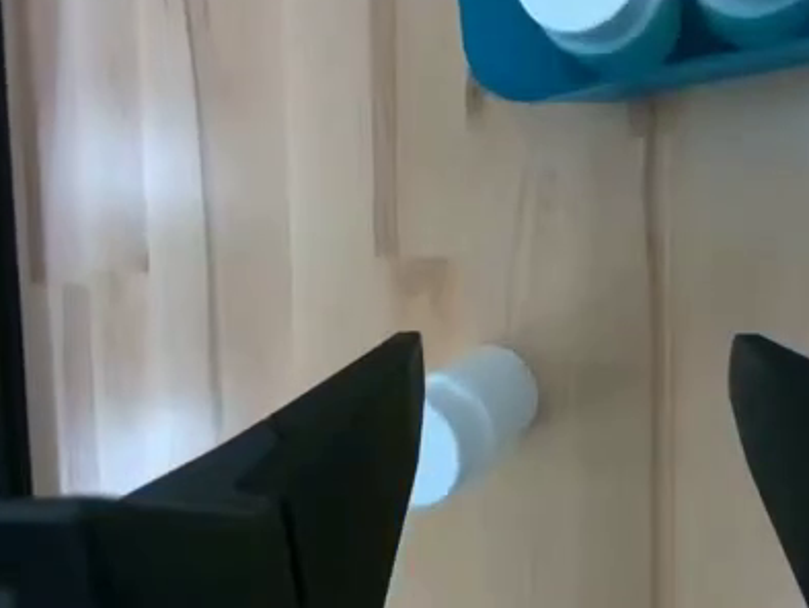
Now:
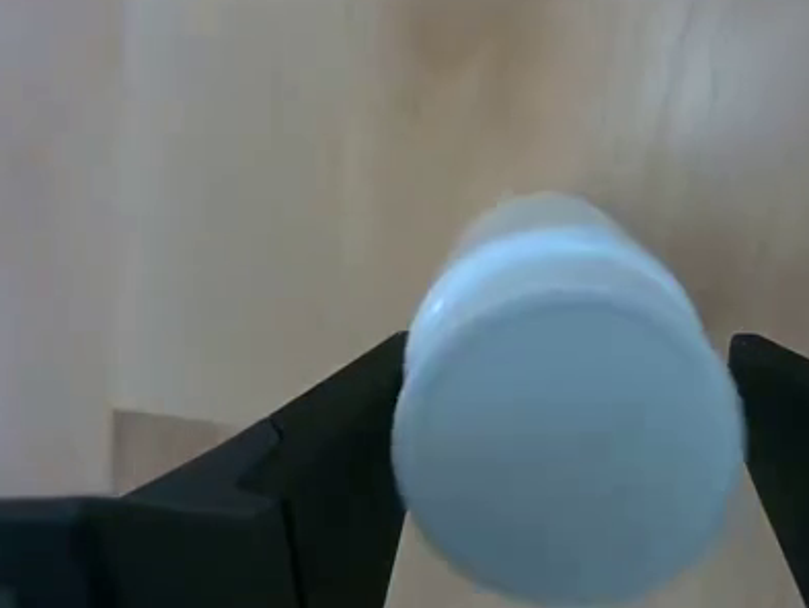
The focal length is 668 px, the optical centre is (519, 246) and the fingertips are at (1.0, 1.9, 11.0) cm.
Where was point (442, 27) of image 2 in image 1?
[407, 278]
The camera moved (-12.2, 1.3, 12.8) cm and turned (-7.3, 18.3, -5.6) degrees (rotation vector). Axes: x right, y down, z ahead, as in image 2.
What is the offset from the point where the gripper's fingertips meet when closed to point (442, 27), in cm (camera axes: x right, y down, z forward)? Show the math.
Same point in image 1: (407, 278)
Lens distortion: small
Corrected for the turn = (407, 278) rotated by (7.3, -18.3, 5.6) degrees = (167, 167)
Disparity in x = 167 - 442 = -275 px
Pixels from centre = 167 - 519 = -352 px
Depth = (focal length * move right - pixels from centre * move ahead) / disparity = (668 * (-12.2) - (-352) * 12.8) / (-275) = (-8149.6 - (-4505.6)) / (-275) = -3644 / (-275) = 13.3 cm
Right of the camera = (x - centre x) * depth / focal length = (442 - 519) * 13.3 / 668 = -1.5 cm
Down from the camera = (y - centre y) * depth / focal length = (27 - 246) * 13.3 / 668 = -4.4 cm
From the fingertips = (right, down, depth) - fingertips = (-1.5, -4.4, 13.3) - (1.0, 1.9, 11.0) = (-2.5, -6.3, 2.3) cm
If I closed now, would that point be between the fingertips? no
